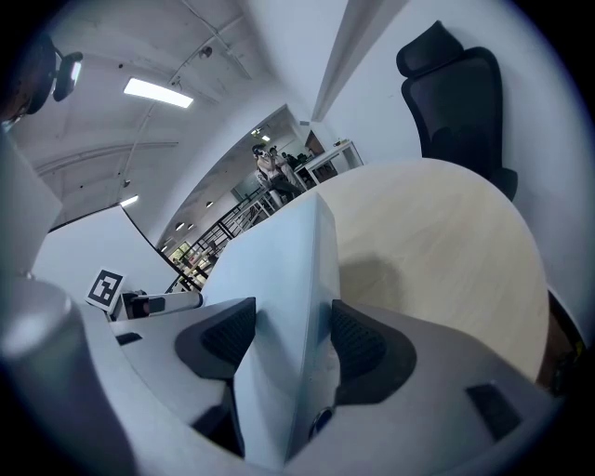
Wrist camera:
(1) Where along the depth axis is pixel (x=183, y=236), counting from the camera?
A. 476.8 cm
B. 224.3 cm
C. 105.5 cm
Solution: A. 476.8 cm
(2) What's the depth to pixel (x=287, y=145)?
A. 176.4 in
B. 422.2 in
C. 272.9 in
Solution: A. 176.4 in
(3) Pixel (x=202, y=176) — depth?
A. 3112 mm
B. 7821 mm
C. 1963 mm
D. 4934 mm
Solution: A. 3112 mm
